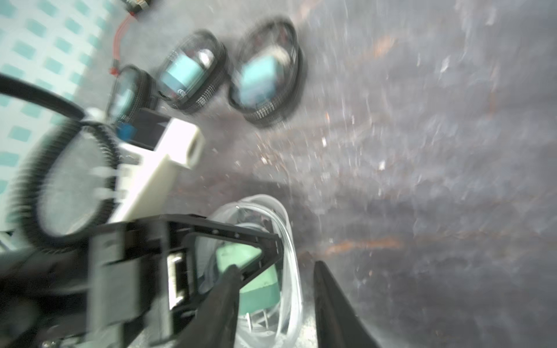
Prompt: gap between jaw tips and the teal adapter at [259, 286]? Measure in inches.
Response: 2.0

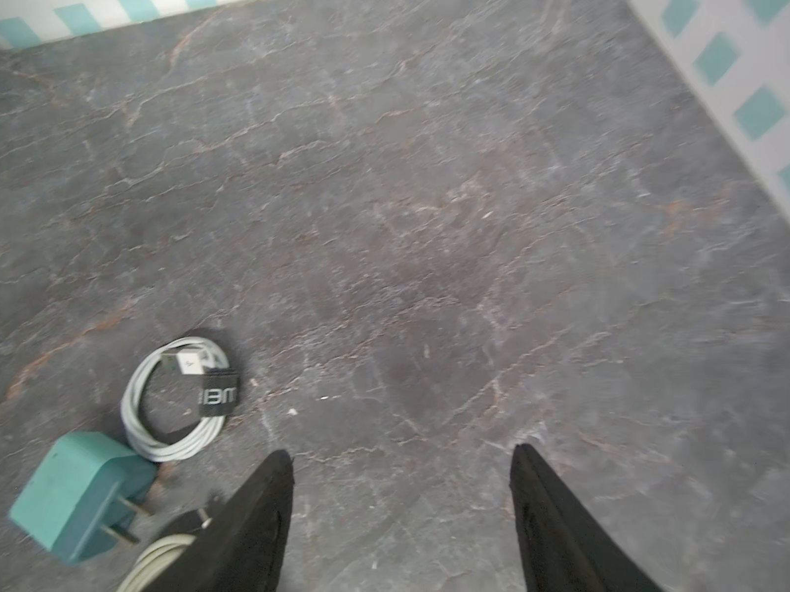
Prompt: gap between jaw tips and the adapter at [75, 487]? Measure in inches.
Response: 6.9

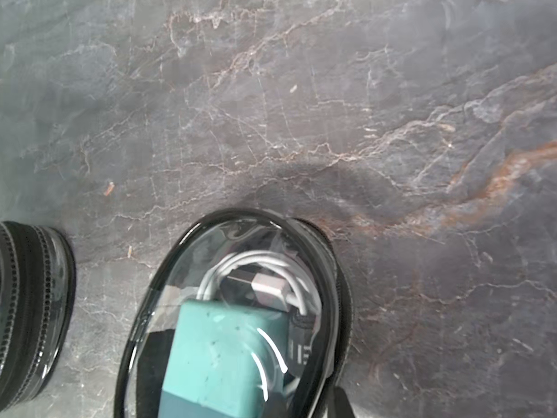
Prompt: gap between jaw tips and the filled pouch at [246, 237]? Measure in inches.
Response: 2.3

